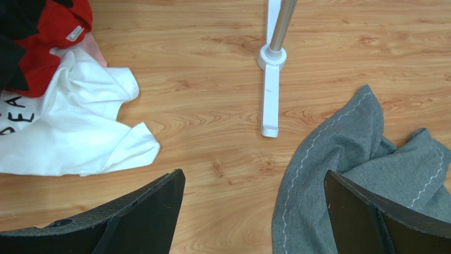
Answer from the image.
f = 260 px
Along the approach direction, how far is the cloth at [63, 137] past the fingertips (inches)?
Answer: 6.9
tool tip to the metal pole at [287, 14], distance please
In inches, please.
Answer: 14.4
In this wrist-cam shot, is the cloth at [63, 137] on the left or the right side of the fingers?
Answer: left
